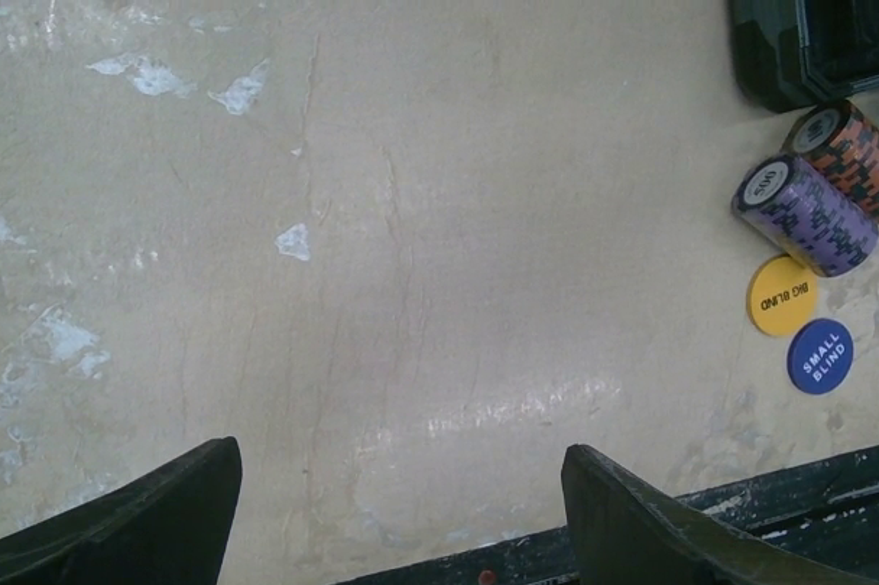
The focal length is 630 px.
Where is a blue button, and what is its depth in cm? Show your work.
Location: (819, 357)
Edge pixels: (793, 383), (847, 329)
Span in pixels = √((847 − 793)² + (383 − 329)²) = 76 px
Physical span ≈ 5.0 cm
Distance from the camera = focal length × physical span / span in pixels = 630 × 5.0 / 76 = 41.4 cm
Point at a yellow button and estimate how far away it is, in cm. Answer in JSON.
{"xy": [781, 295], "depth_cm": 37.2}
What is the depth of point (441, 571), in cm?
34.8
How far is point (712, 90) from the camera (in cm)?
34.0
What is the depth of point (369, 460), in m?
0.326
